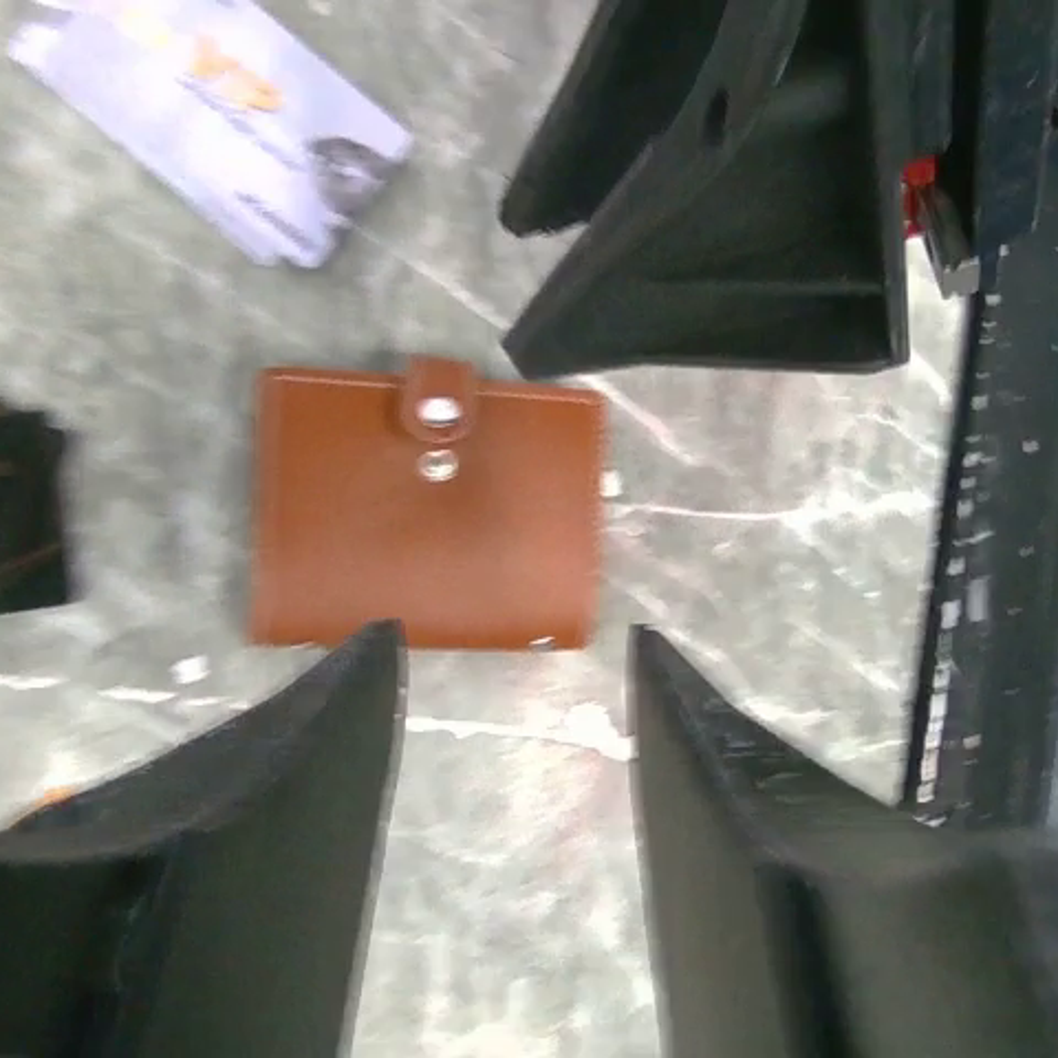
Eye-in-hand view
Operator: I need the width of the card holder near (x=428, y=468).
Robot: 0.104 metres
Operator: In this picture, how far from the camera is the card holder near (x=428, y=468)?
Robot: 0.280 metres
